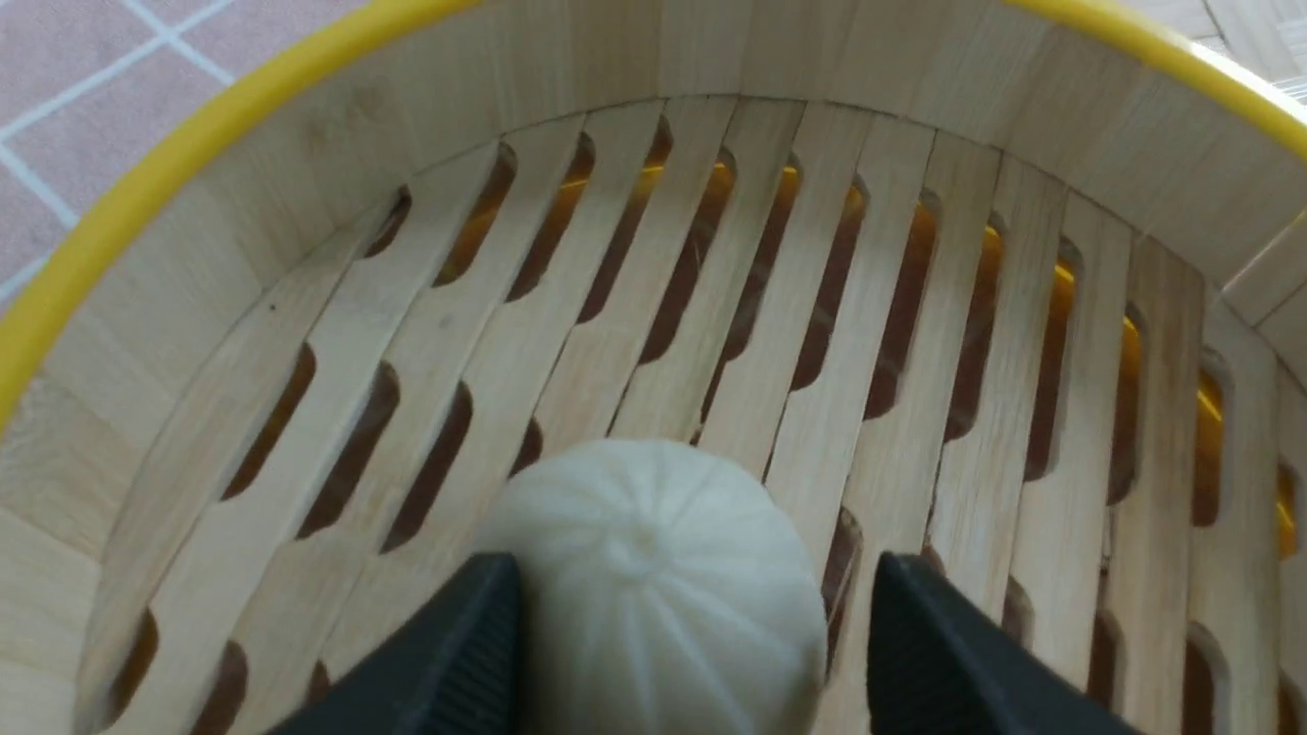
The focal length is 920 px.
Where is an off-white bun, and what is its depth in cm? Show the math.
Location: (655, 551)
Opposite edges: (523, 586), (819, 586)
Size in the image = 819 - 523 = 296 px
Real size ~ 3.7 cm
Distance = focal length * real size / size in the image = 920 * 3.7 / 296 = 11.5 cm
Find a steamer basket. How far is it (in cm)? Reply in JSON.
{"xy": [124, 235], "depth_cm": 12.8}
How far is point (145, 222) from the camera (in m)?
0.130
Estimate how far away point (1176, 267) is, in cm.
17.7
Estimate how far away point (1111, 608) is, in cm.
14.3
